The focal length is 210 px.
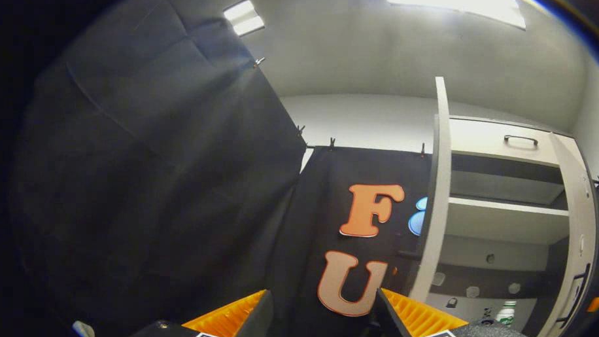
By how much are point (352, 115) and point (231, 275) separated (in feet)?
5.275

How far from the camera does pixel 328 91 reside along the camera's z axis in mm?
2129

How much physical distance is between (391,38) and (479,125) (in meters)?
1.326

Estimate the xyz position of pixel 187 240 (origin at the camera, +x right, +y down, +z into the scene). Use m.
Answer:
(-0.353, 0.235, 0.543)

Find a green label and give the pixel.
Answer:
[504,313]

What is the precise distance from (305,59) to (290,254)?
1.898m

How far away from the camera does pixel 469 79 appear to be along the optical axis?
1217mm

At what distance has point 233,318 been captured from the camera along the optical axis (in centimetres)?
8.8

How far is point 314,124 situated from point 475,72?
1578mm

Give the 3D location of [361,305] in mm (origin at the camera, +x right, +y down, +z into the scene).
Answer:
(255, 673, 692)

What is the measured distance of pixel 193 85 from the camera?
55.1 centimetres

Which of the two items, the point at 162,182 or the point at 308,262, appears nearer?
the point at 162,182

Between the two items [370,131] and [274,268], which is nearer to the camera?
[274,268]

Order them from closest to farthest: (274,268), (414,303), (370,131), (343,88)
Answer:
(414,303) < (274,268) < (370,131) < (343,88)

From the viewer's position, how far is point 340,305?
2.380 ft

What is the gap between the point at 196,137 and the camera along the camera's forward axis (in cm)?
59.2

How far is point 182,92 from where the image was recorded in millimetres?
522

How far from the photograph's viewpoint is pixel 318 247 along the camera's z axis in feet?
3.103
